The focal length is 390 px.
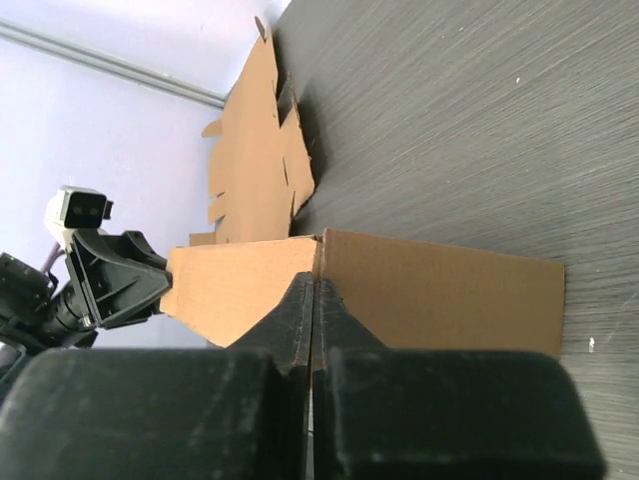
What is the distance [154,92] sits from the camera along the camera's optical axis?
3.118ft

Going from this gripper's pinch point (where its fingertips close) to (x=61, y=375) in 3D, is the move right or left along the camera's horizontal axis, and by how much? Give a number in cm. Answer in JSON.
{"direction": "left", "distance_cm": 1.9}

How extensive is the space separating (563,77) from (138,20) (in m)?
0.828

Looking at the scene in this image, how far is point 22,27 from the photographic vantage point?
31.66 inches

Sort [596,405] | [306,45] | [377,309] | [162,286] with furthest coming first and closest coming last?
[306,45], [162,286], [596,405], [377,309]

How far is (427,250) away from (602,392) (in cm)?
14.8

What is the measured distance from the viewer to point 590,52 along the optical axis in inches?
9.88

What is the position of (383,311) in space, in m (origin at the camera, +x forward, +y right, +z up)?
(0.156, 0.025, -0.029)

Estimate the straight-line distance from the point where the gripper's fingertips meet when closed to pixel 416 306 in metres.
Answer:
0.047

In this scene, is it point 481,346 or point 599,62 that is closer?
point 481,346

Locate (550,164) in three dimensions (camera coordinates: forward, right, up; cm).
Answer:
(26.3, 15.5, 5.1)

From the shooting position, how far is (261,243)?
0.195m

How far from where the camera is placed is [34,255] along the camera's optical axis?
0.755 metres

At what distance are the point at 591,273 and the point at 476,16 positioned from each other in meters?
0.238

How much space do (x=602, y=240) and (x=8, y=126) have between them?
0.988 metres

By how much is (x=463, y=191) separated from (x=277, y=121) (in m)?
0.433

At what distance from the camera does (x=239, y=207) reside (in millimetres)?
770

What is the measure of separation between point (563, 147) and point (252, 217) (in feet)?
1.743

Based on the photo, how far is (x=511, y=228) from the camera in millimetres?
280

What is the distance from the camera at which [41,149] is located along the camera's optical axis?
797mm

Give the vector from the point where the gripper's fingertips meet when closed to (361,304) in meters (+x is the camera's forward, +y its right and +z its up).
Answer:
(0.003, 0.019, -0.007)

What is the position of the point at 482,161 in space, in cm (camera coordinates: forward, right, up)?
(30.9, 12.8, 6.2)

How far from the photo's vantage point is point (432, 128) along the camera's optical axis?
36.1 cm

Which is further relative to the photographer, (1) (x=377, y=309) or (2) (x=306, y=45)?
(2) (x=306, y=45)

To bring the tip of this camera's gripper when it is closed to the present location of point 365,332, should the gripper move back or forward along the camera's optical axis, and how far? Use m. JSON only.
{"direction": "back", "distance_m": 0.058}

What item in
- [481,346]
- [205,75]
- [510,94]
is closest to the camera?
[481,346]
